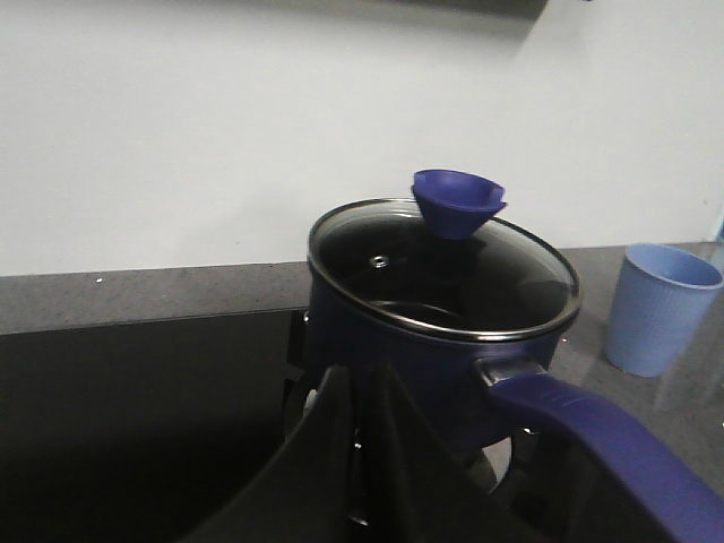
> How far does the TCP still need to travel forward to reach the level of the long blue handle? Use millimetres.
99 millimetres
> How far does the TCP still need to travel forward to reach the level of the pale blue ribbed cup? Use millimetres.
314 millimetres
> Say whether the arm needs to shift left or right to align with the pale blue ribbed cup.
right
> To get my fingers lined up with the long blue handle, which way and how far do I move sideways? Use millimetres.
right: 79 millimetres
